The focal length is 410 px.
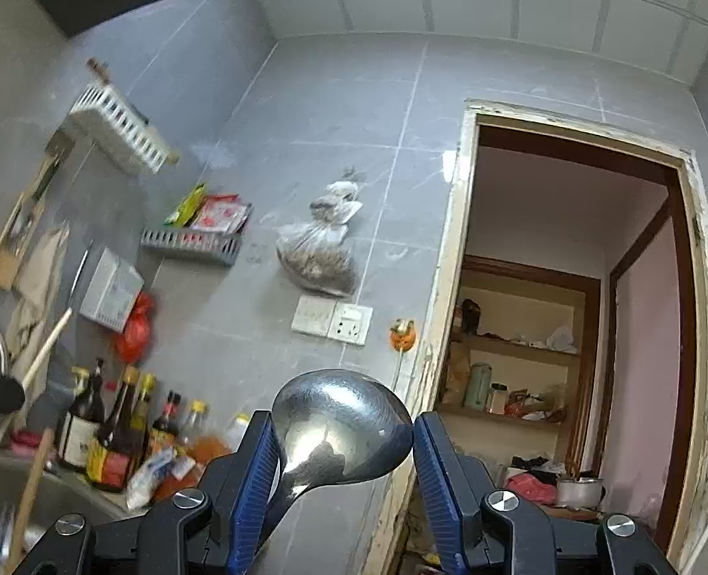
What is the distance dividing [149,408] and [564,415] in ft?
6.451

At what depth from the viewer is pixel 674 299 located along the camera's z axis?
3.831 ft

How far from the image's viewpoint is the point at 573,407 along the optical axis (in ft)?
6.138

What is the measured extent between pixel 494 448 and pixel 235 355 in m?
1.586

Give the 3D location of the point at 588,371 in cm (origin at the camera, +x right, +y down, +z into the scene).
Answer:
(124.2, 42.3, 186.9)

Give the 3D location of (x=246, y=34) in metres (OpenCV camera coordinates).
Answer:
(-0.372, -0.913, 1.224)

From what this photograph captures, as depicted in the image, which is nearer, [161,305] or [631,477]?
[161,305]

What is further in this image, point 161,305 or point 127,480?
point 161,305

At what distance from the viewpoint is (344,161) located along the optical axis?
1086 millimetres

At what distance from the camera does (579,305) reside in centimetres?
208.8

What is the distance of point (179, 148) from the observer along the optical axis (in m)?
1.060

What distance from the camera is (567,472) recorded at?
1681 mm

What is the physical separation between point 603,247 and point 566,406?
3.129 ft

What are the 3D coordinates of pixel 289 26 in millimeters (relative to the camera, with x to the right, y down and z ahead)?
(-239, -1023, 1345)

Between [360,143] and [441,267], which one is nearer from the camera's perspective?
[441,267]

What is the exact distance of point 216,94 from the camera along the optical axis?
1.160 meters

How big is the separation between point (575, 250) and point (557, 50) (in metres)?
1.291

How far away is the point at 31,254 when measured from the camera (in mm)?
654

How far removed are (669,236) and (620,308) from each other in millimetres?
607

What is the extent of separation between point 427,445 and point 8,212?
2.868 ft

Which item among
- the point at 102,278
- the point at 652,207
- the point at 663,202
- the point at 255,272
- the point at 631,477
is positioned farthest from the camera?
the point at 652,207

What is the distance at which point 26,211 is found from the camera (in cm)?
62.2

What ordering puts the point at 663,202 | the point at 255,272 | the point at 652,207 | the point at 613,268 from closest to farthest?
the point at 255,272
the point at 663,202
the point at 652,207
the point at 613,268
